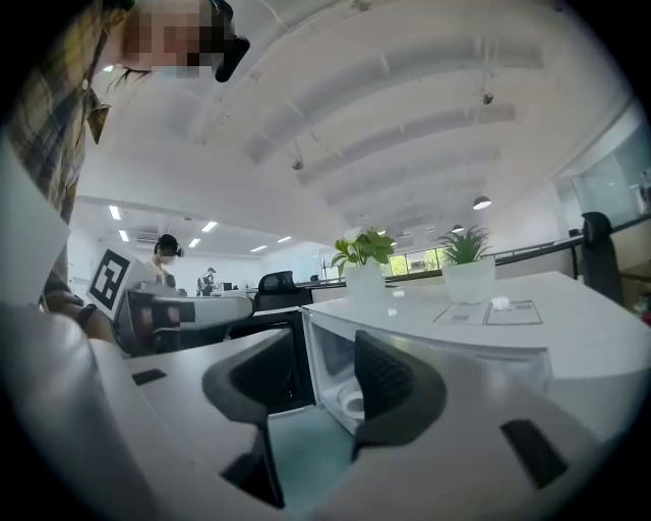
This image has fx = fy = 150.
Looking at this photo, what's the depth of the spot at pixel 332,124?
=> 2.23 metres
Looking at this photo, what's the depth of the spot at pixel 331,226?
=> 4.94 metres
Looking at this photo, what's the depth of the spot at pixel 388,213?
=> 4.96 metres
Looking at this photo, what's the depth of the spot at pixel 268,142?
=> 2.37 metres
Looking at this photo, what's the depth of the spot at pixel 257,187?
=> 2.87 metres
Looking at this photo, what's the depth of the spot at pixel 424,142?
=> 2.51 metres
Depth of the spot at pixel 350,203 from the viewer?
=> 4.66 metres
